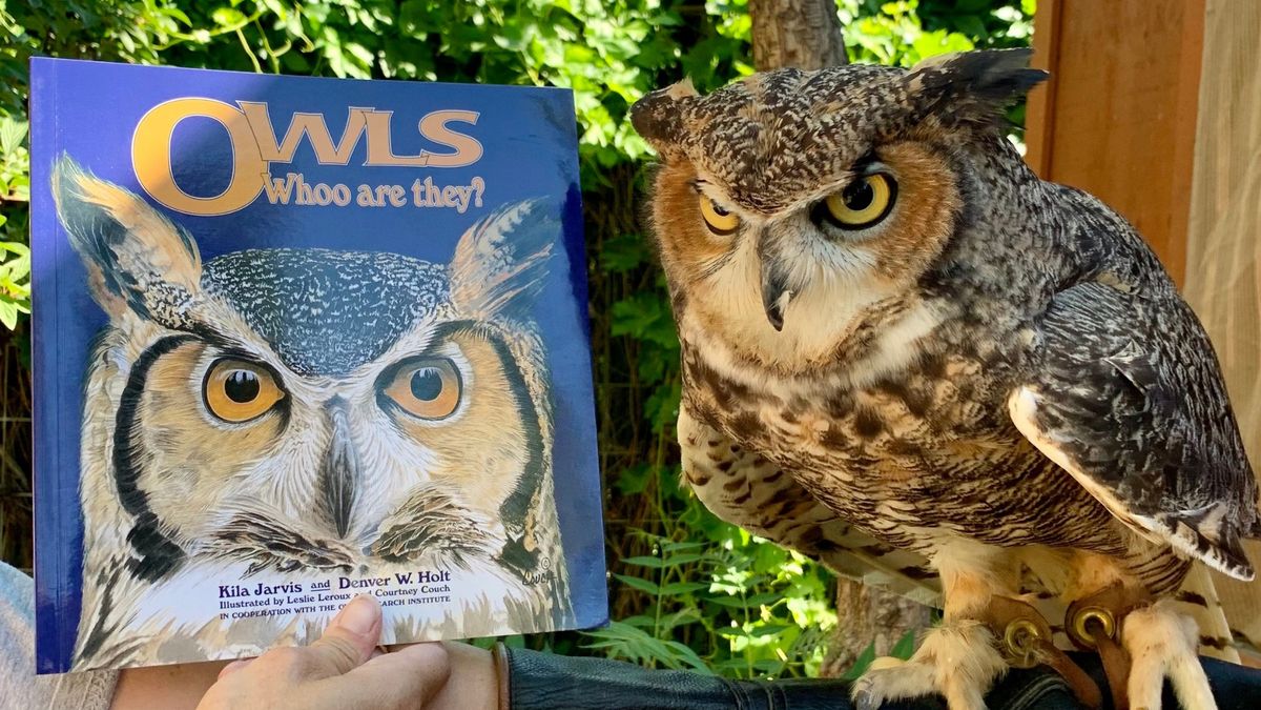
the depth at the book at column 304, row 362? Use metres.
0.511
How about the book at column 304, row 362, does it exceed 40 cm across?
No
